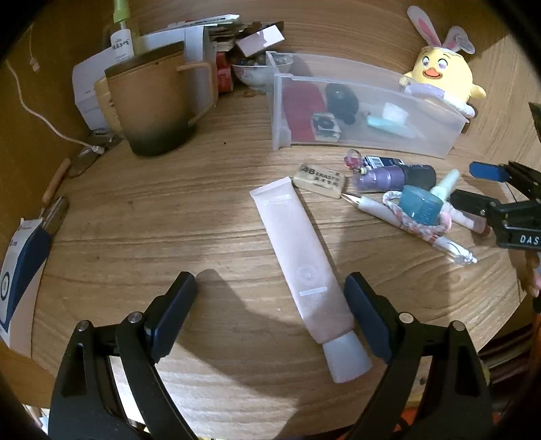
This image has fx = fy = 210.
How long would a straight line from the desk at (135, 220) to the pink tube at (301, 257) be?
Answer: That's roughly 13.6 centimeters.
Which is further off, the desk or the pink tube?
Answer: The desk is the more distant one.
Before I do anything, I need to know how wide the pink tube is.
Answer: Around 2.9 centimeters, I'd say.
